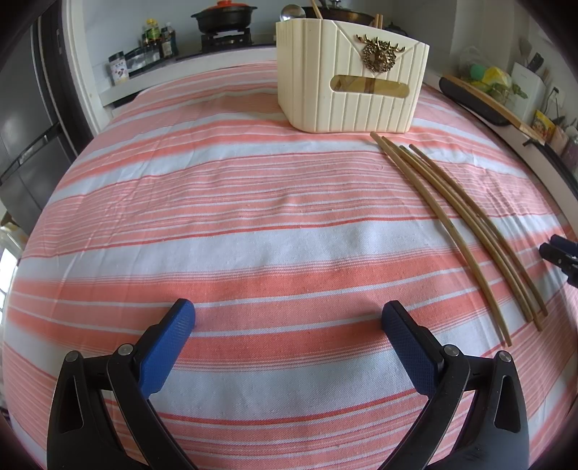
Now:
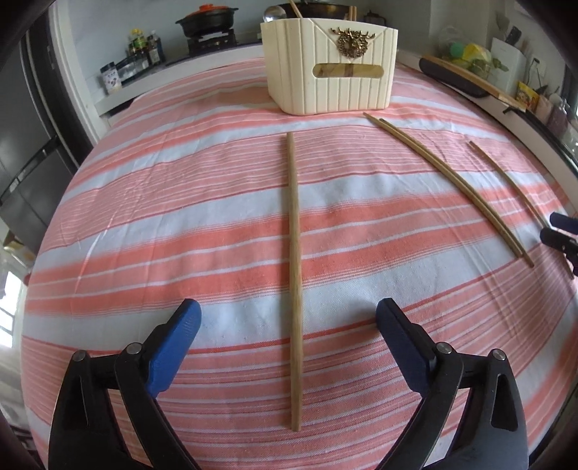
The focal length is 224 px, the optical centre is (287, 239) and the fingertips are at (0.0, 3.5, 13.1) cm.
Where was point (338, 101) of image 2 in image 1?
[355, 120]
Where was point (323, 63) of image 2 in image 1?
[342, 75]
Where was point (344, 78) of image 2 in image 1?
[365, 95]
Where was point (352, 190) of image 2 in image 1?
[363, 242]
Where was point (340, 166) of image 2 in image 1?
[352, 207]
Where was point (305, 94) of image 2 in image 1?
[318, 109]
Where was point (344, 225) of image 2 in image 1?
[349, 290]
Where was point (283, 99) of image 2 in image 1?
[293, 112]
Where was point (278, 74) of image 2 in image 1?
[290, 81]
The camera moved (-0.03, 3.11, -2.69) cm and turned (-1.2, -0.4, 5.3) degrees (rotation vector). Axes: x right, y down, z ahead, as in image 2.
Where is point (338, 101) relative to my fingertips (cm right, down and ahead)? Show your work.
Same point in image 1: (355, 120)
Lens distortion: too large to triangulate
Depth by eye ~ 23.4 cm
Right of the camera ~ 6.3 cm
Down from the camera ~ -17.1 cm
From the fingertips = (right, down, depth) - fingertips = (6.3, -17.1, 23.4) - (0.0, 3.5, 13.1) = (6.3, -20.6, 10.3) cm
Between the fingers? no
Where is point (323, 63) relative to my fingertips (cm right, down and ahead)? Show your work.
Same point in image 1: (342, 75)
Lens distortion: too large to triangulate
Depth by eye ~ 19.3 cm
Right of the camera ~ 4.1 cm
Down from the camera ~ -19.9 cm
From the fingertips = (right, down, depth) - fingertips = (4.1, -19.9, 19.3) - (0.0, 3.5, 13.1) = (4.1, -23.4, 6.2) cm
Between the fingers? no
